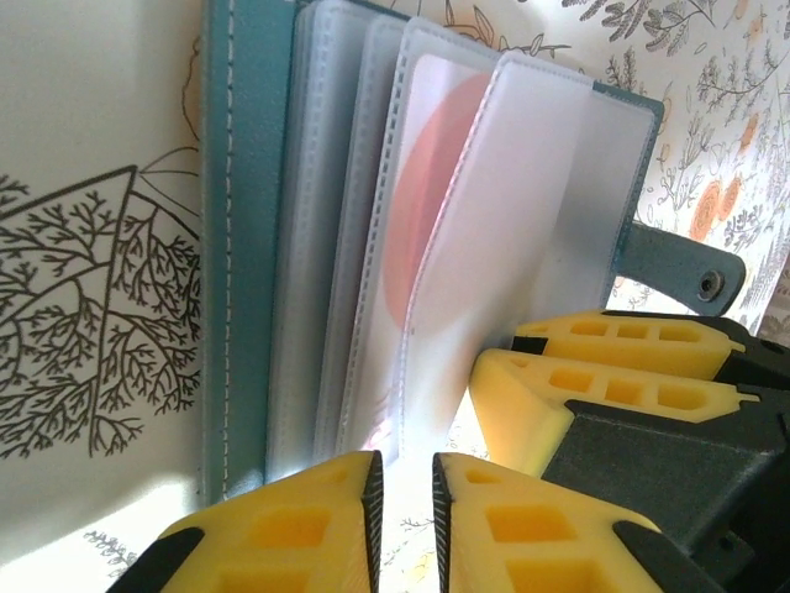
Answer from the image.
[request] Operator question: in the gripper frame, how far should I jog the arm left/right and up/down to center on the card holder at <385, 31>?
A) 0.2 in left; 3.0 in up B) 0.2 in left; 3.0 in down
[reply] A) 0.2 in left; 3.0 in up
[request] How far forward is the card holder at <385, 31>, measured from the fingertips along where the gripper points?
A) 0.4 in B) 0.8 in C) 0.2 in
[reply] B) 0.8 in
